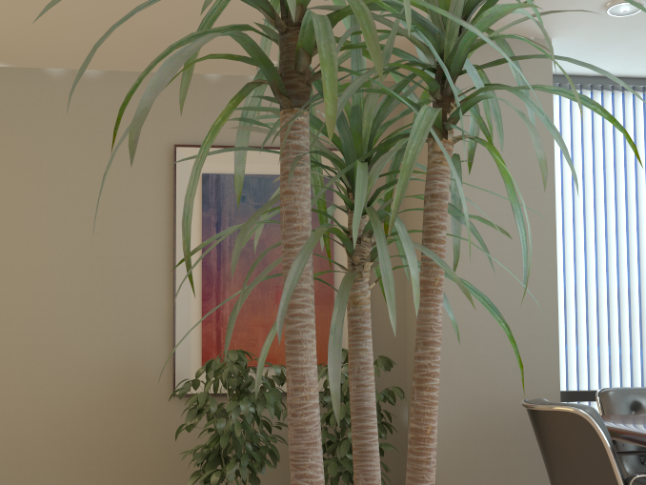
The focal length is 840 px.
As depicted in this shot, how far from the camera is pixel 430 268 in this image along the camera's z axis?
1263 millimetres

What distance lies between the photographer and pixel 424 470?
1.23m

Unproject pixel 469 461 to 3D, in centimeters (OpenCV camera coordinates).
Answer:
(88, 132, 496)

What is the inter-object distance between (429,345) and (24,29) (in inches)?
187

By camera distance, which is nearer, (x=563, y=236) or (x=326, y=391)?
(x=326, y=391)

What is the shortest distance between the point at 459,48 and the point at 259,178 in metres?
4.80

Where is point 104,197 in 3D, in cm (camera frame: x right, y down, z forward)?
(-150, -30, 593)

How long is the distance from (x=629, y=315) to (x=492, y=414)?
5.40ft

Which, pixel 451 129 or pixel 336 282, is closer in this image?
pixel 451 129

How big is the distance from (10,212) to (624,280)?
14.2ft

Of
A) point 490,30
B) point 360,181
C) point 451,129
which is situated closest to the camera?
point 360,181

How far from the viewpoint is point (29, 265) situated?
230 inches

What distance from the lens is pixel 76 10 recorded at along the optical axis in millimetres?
5049

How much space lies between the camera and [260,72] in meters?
1.44

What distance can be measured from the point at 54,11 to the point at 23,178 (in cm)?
132

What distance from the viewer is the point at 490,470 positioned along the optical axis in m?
4.96

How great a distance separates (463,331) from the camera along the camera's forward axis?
5.06 m

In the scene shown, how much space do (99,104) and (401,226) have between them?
512 cm

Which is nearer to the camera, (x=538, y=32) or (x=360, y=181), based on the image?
(x=360, y=181)

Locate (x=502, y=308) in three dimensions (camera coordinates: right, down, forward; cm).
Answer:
(111, 40, 510)

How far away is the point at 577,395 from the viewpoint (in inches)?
226

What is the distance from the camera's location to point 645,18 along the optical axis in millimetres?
5031

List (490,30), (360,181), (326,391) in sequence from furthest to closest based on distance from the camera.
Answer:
(326,391)
(490,30)
(360,181)
